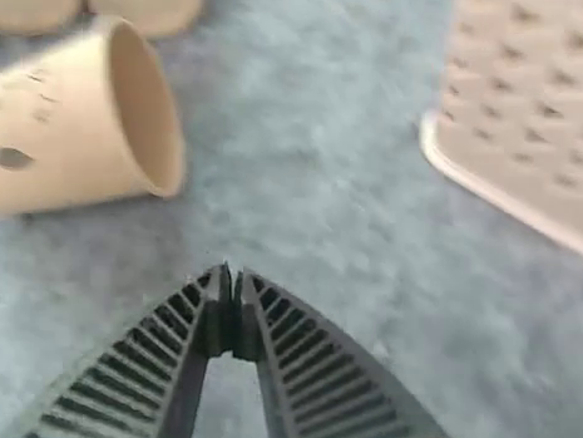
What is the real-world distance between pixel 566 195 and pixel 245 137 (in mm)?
136

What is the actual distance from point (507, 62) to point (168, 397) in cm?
14.1

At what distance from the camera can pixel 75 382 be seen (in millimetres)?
91

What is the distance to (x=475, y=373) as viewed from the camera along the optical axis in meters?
0.22

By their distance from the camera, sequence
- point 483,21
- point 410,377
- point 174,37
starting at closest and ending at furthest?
point 483,21
point 410,377
point 174,37

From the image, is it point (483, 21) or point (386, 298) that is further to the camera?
point (386, 298)

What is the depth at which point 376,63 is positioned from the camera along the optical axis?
27.2 centimetres

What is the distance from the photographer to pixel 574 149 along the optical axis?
0.18 m

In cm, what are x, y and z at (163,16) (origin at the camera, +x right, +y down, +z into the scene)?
(-6.3, -10.0, 27.3)

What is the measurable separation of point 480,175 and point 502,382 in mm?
78

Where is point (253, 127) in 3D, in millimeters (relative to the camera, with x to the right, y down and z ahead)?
(-18, -44, 269)

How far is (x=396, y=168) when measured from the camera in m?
0.25

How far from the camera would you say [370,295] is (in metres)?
0.23

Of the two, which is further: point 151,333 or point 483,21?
point 483,21

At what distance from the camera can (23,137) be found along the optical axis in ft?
0.64

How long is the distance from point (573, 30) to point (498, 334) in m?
0.12

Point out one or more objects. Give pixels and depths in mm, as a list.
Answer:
- basket wall (564, 80): 165 mm

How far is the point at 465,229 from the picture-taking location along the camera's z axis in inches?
9.34
